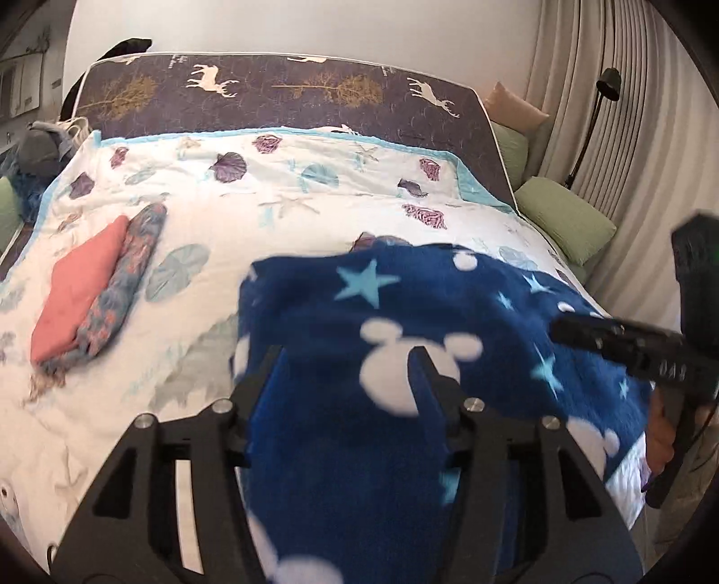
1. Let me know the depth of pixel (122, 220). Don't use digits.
thirty-seven centimetres
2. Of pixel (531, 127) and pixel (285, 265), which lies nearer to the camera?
pixel (285, 265)
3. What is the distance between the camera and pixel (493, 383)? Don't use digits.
sixteen centimetres
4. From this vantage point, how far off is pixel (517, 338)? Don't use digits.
nineteen centimetres
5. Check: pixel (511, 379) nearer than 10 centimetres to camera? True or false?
false
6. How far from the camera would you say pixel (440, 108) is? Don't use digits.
ninety-nine centimetres
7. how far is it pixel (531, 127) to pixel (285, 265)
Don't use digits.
one hundred sixty centimetres
